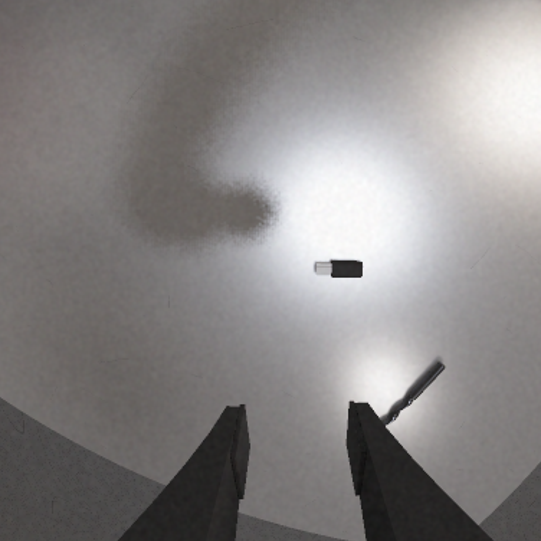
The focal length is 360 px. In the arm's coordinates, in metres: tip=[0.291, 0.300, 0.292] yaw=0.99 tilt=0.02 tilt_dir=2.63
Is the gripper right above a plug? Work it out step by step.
Plug: pixel (340, 268)
Going straight down, the gripper lands at: (292, 249)
Error right in the image: about 0.045 m
Error up in the image: about -0.017 m
Image right, in the arm's axes = (cos(yaw), sin(yaw)) = (cos(0.99), sin(0.99)) = (0.549, 0.836)
Image up, in the arm's axes = (-sin(yaw), cos(yaw)) = (-0.836, 0.549)
Move = error right * image right + error up * image up = 0.045 * (0.549, 0.836) + (-0.017) * (-0.836, 0.549) = (0.039, 0.028) m
Goal = tip + move = (0.291, 0.300) + (0.039, 0.028) = (0.330, 0.328) m
Distance to move = sqrt(0.039^2 + 0.028^2) = 0.048 m
Lined up (within 0.02 m)? 0.048 >= 0.02, so no
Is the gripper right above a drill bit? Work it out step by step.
Drill bit: pixel (416, 392)
Going straight down, the gripper lands at: (292, 249)
Error right in the image: about 0.139 m
Error up in the image: about -0.166 m
Image right, in the arm's axes = (cos(yaw), sin(yaw)) = (cos(0.99), sin(0.99)) = (0.549, 0.836)
Image up, in the arm's axes = (-sin(yaw), cos(yaw)) = (-0.836, 0.549)
Move = error right * image right + error up * image up = 0.139 * (0.549, 0.836) + (-0.166) * (-0.836, 0.549) = (0.215, 0.025) m
Goal = tip + move = (0.291, 0.300) + (0.215, 0.025) = (0.506, 0.325) m
Distance to move = sqrt(0.215^2 + 0.025^2) = 0.216 m
Lined up (within 0.02 m)? 0.216 >= 0.02, so no
